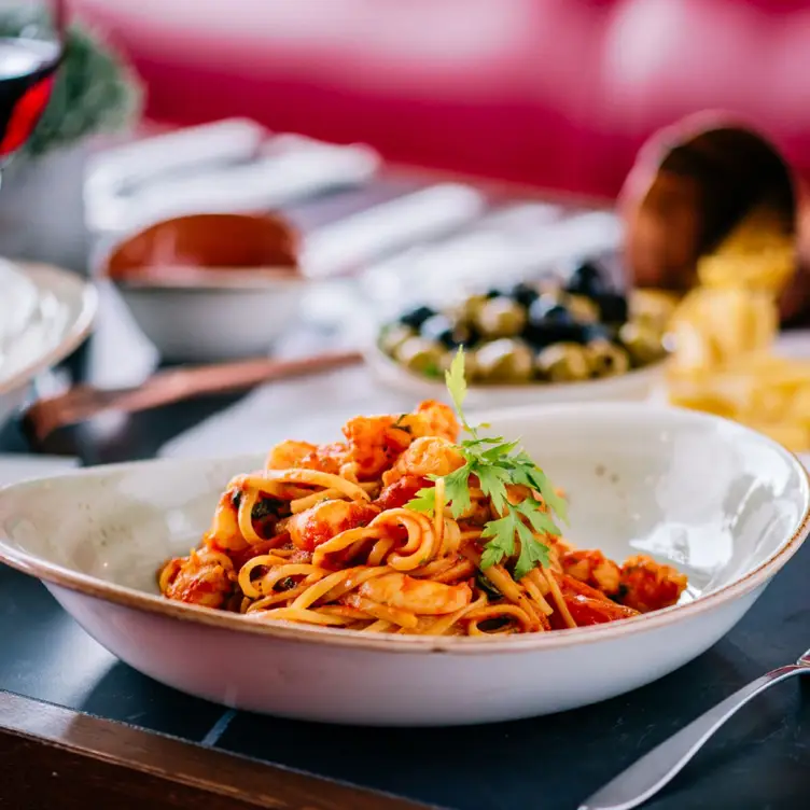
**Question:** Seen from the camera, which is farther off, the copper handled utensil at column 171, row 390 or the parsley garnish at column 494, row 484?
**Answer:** The copper handled utensil

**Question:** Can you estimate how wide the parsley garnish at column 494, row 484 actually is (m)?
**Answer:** 0.042 m

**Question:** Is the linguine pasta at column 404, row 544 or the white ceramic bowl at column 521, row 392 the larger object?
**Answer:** The linguine pasta

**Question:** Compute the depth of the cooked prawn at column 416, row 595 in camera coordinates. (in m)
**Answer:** 0.594 m

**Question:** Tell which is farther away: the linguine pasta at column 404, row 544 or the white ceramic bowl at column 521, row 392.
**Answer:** The white ceramic bowl

